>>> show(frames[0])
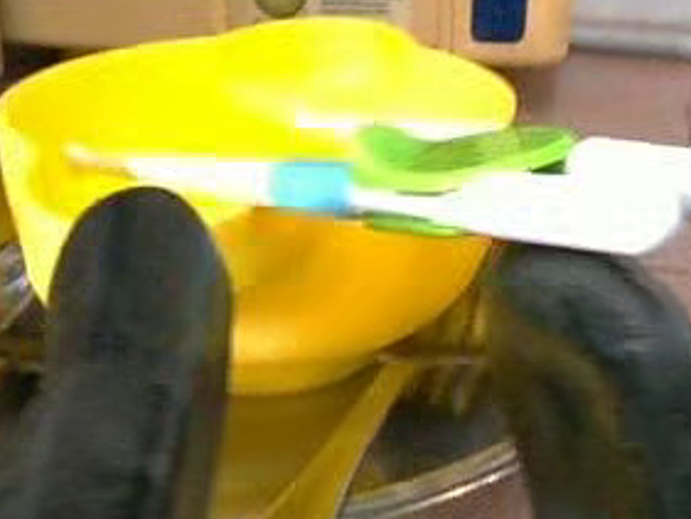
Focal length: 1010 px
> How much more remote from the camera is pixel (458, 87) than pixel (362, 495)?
8.5 cm
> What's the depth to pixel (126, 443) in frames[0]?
6.7 cm
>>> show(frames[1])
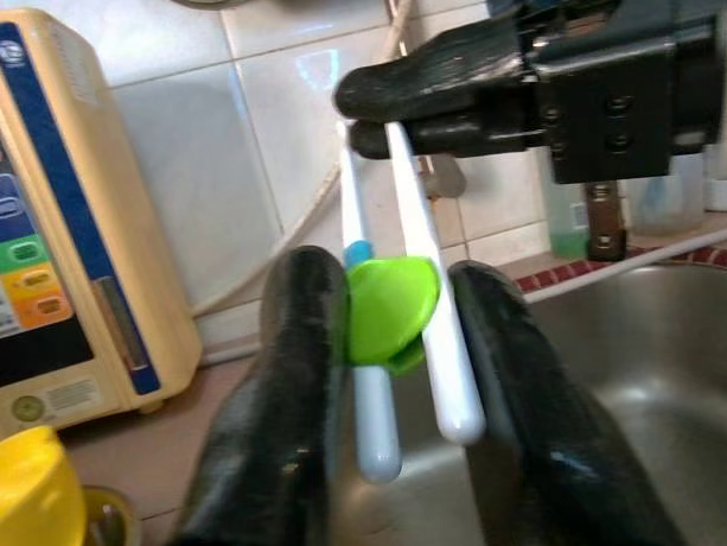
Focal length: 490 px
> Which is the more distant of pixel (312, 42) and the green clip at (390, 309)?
pixel (312, 42)
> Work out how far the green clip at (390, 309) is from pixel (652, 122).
8.7 cm
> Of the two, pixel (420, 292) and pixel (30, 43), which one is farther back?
pixel (30, 43)
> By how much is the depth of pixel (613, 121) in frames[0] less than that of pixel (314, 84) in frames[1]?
12.7 cm
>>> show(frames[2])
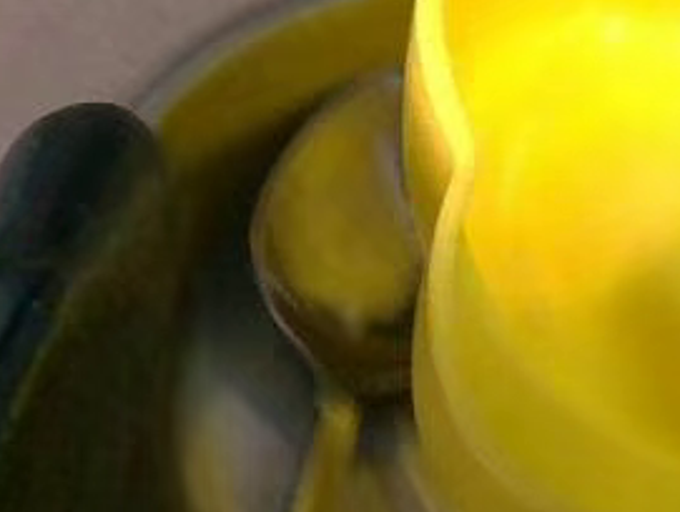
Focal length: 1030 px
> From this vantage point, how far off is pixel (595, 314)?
13.4 cm
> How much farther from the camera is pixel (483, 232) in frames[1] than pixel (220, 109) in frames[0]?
28.4 cm
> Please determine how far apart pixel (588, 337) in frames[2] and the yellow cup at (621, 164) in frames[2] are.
3.1 cm
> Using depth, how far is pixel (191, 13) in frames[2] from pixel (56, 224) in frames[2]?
14.7 cm
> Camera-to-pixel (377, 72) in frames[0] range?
25.0 cm
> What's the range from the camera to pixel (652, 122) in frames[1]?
12.1 cm
